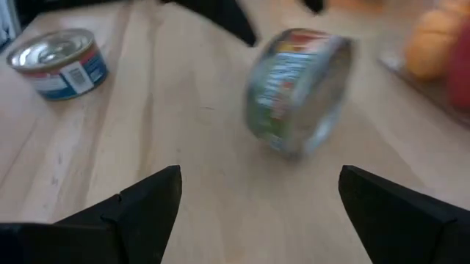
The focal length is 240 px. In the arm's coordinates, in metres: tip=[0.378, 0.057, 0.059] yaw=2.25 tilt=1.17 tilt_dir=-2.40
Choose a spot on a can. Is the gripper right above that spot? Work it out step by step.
Can: pixel (56, 59)
Where the gripper would land: (264, 226)
Error right in the picture ~ -0.197 m
Error up in the picture ~ 0.158 m
Picture right, in the arm's axes = (cos(yaw), sin(yaw)) = (cos(2.25), sin(2.25)) = (-0.628, 0.778)
Picture up, in the arm's axes = (-sin(yaw), cos(yaw)) = (-0.778, -0.628)
Move = error right * picture right + error up * picture up = -0.197 * (-0.628, 0.778) + 0.158 * (-0.778, -0.628) = (0.001, -0.252) m
Target = tip + move = (0.378, 0.057) + (0.001, -0.252) = (0.379, -0.195) m
Distance to move = sqrt(0.001**2 + (-0.252)**2) = 0.252 m
Lined up (within 0.02 m)? 0.252 >= 0.02, so no
